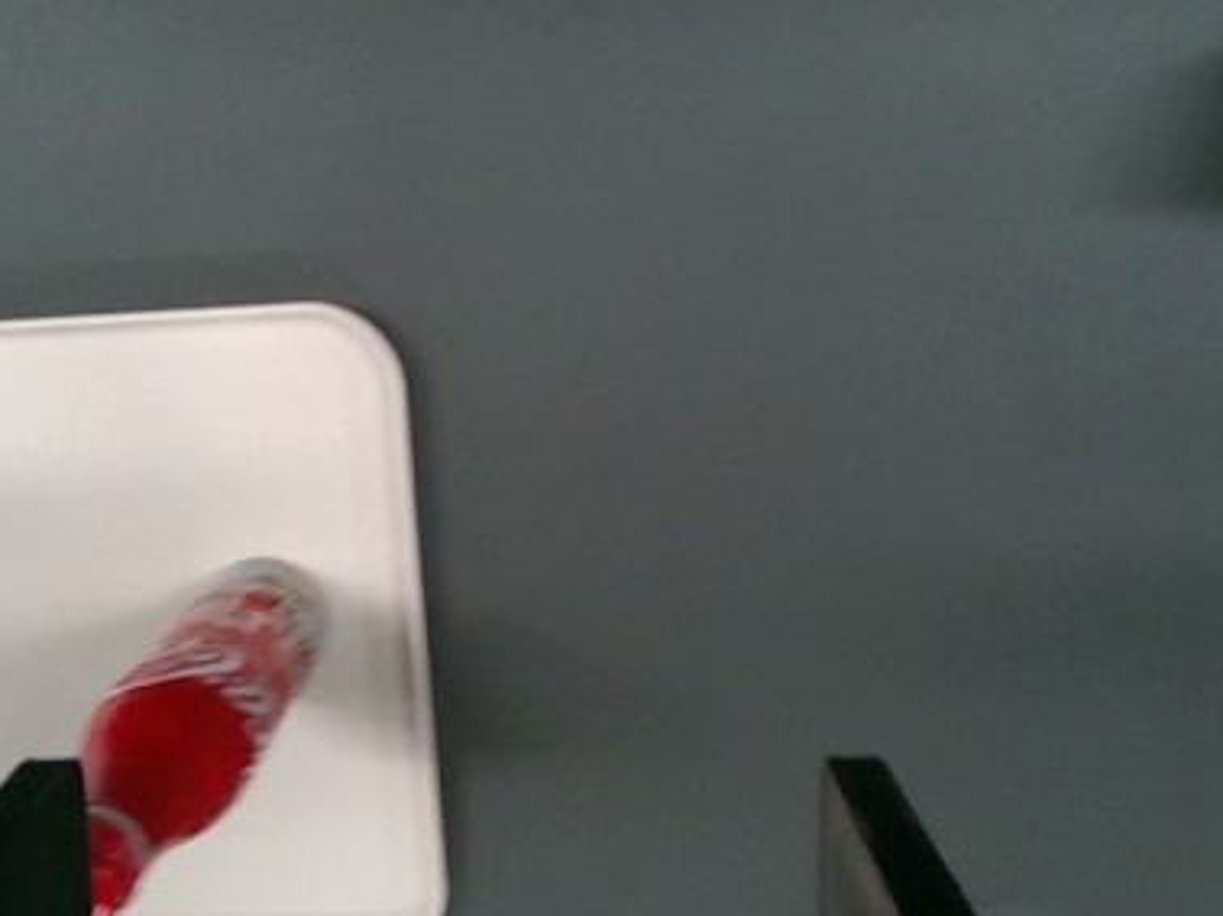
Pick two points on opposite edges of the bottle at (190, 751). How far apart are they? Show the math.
True span ≈ 4.9 cm
Opposite edges: (117, 685), (237, 793)
Apparent span = √((237 − 117)² + (793 − 685)²) = 161 px
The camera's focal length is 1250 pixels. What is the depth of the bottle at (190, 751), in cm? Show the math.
Depth = focal length × true span ÷ apparent span = 1250 × 4.9 ÷ 161 = 38.0 cm
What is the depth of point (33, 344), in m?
0.47
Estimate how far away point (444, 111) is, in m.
0.45
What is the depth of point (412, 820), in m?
0.49
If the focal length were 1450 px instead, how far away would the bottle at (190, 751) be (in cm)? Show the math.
Depth = focal length × true span ÷ apparent span = 1450 × 4.9 ÷ 161 = 44.1 cm
